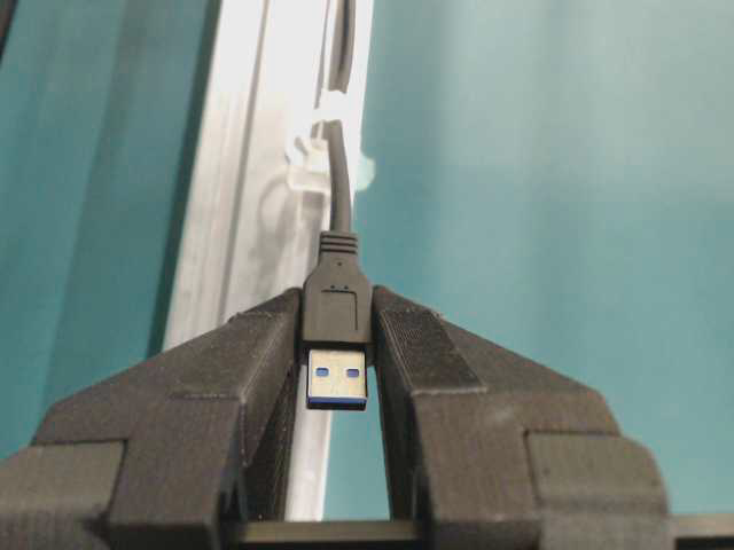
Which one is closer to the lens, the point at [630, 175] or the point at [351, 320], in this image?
the point at [351, 320]
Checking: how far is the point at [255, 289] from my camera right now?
10.2 inches
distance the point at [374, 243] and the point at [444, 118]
2.6 inches
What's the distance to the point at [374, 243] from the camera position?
11.6 inches
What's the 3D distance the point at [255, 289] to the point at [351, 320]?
4.4 inches
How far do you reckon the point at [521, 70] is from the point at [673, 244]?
4.0 inches
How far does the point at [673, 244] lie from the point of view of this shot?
12.3 inches
